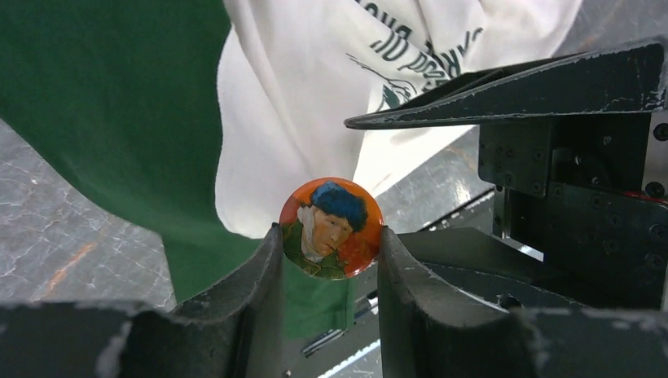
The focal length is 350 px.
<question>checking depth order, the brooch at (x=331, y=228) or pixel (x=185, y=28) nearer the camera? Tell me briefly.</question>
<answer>Looks like the brooch at (x=331, y=228).</answer>
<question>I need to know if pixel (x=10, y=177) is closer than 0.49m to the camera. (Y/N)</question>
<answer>Y.</answer>
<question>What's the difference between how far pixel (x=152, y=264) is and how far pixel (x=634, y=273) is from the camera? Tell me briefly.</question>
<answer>I'd say 0.197m.</answer>
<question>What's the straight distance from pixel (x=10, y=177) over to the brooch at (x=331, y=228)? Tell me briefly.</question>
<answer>Approximately 0.268m.</answer>
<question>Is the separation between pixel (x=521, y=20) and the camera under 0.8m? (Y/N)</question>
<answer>Y.</answer>
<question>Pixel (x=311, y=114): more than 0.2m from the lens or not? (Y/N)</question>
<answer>Y.</answer>
